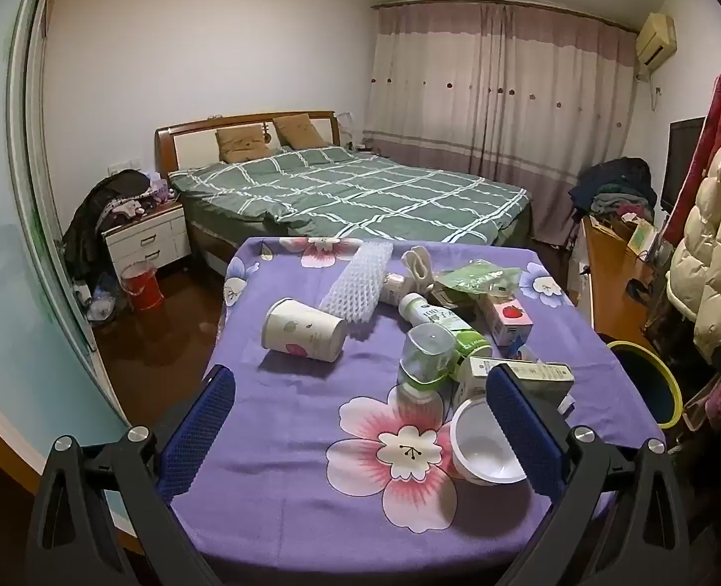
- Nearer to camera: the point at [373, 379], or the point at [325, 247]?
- The point at [373, 379]
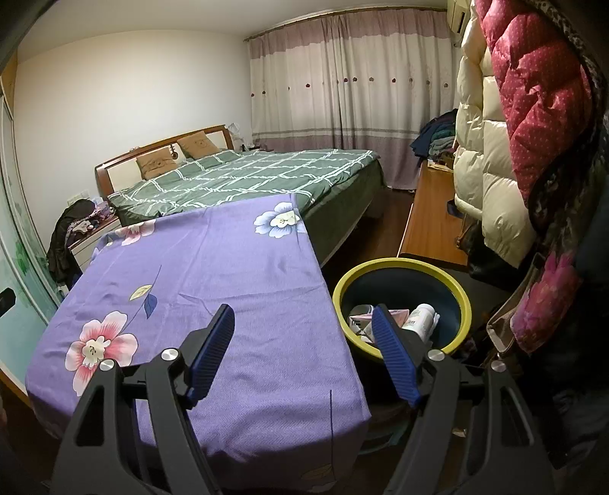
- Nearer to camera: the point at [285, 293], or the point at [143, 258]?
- The point at [285, 293]
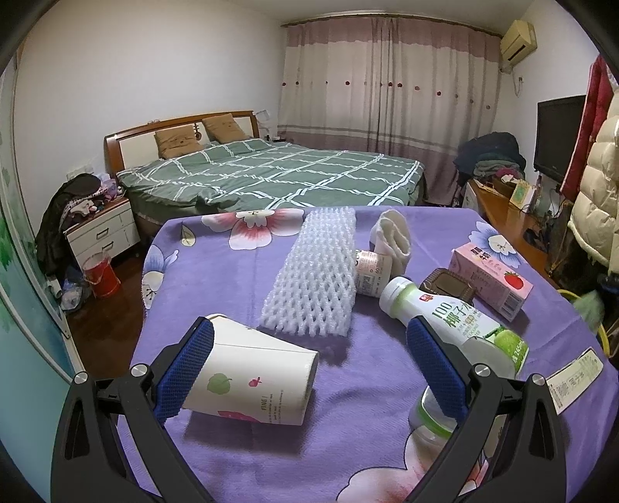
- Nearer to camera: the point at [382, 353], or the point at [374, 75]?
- The point at [382, 353]
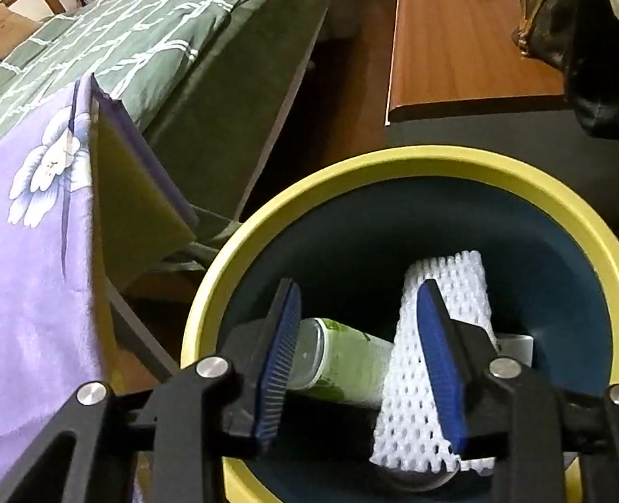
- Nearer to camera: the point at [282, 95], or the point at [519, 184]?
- The point at [519, 184]
